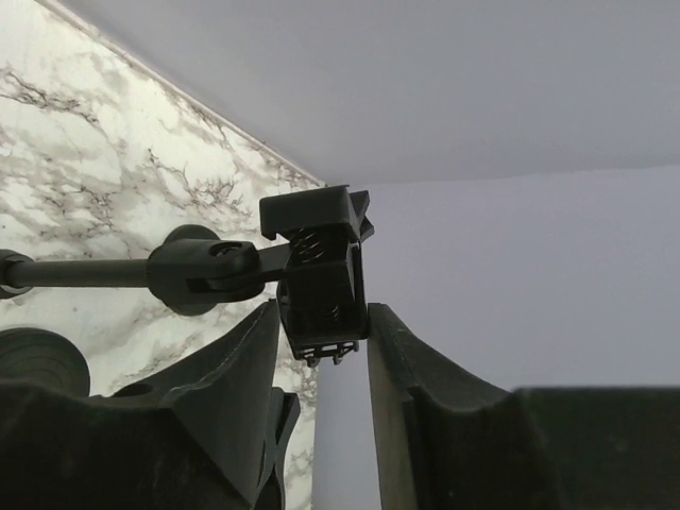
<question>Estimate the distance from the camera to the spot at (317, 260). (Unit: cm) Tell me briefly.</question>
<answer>The depth is 12.1 centimeters.</answer>
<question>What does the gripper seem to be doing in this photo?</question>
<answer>Gripping or handling a dark clamp-like holder.</answer>
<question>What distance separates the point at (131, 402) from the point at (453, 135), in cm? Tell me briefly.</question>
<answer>Somewhere around 61.6 centimeters.</answer>
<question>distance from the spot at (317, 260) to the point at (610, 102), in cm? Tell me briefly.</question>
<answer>About 54.4 centimeters.</answer>
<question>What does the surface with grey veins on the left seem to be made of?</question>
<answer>It seems to be made of marble or a marble-look material.</answer>
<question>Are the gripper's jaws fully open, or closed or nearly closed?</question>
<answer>Closed or nearly closed.</answer>
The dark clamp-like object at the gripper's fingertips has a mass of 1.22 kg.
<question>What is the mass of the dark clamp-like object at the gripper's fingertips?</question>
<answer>Its mass is 1.22 kg.</answer>
